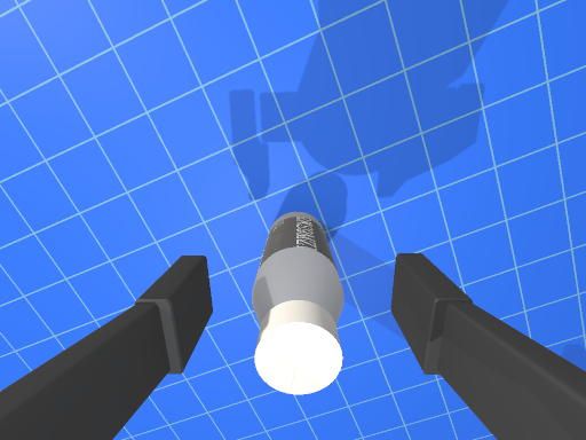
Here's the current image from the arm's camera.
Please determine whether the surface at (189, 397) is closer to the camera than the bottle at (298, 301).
No
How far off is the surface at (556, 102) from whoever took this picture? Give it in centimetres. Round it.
18 centimetres
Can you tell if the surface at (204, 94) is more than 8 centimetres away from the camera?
Yes
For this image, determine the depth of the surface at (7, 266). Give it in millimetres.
217 millimetres
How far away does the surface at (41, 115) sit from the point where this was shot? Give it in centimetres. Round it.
19 centimetres
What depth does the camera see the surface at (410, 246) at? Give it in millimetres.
209 millimetres
